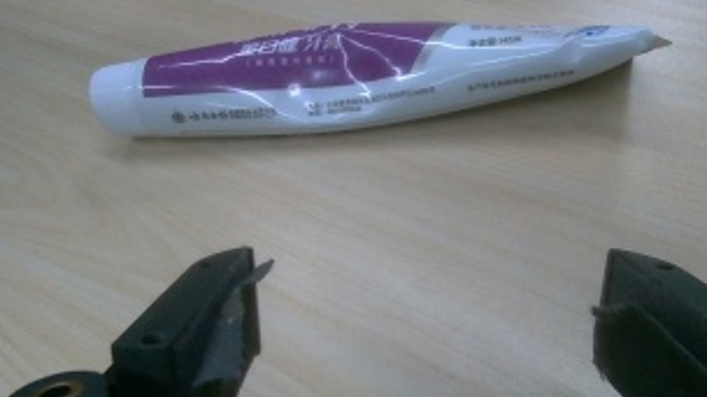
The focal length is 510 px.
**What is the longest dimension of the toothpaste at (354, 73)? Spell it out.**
Eight inches.

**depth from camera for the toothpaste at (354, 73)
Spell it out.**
Seven inches.

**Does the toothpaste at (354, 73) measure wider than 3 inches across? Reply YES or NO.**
NO.

